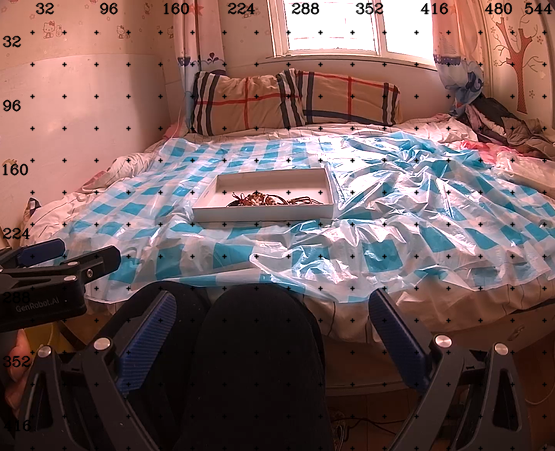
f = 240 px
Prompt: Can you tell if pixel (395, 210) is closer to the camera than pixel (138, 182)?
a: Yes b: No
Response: a

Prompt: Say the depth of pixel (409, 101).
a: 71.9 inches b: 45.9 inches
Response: b

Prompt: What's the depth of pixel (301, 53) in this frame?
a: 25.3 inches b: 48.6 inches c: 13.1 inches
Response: b

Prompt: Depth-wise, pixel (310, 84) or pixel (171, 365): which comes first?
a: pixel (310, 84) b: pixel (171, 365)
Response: b

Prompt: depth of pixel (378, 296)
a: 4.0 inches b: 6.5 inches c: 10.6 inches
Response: a

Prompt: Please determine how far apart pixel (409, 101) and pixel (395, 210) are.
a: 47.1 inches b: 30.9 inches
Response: a

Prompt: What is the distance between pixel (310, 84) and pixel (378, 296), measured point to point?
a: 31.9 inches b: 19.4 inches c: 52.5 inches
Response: c

